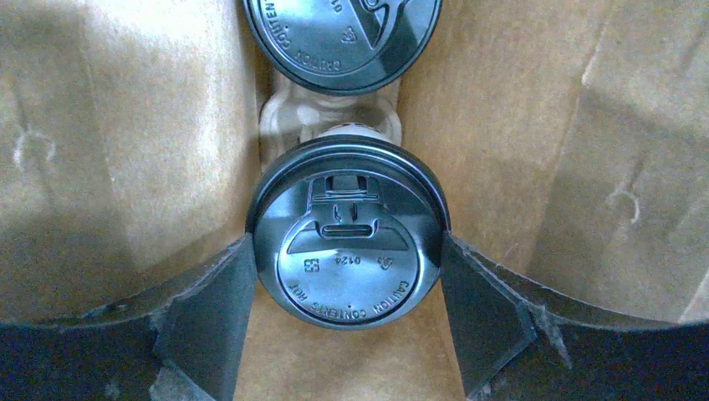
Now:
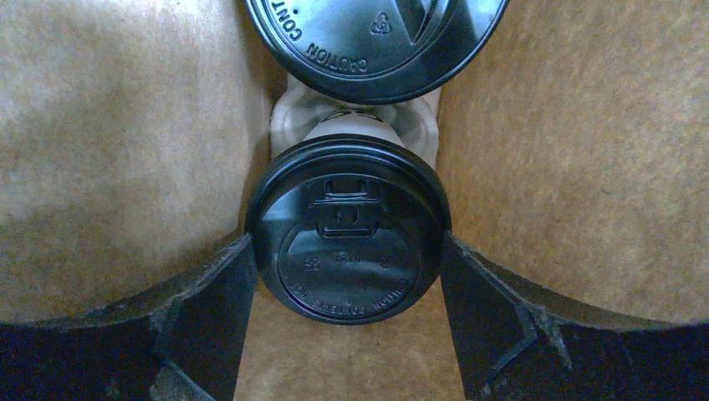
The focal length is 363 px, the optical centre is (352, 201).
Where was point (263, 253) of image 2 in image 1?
moved
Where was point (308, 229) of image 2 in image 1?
moved
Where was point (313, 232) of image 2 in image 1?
moved
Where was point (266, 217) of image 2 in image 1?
moved
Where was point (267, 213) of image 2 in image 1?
moved
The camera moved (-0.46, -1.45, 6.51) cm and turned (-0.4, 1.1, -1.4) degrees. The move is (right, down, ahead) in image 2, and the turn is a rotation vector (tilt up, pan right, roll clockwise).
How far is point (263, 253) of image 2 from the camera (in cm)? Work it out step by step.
Match in image 1: it moved, so can't triangulate
Estimated depth ~ 14.4 cm
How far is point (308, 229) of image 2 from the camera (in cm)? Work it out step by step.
Match in image 1: it moved, so can't triangulate
Estimated depth ~ 14.4 cm
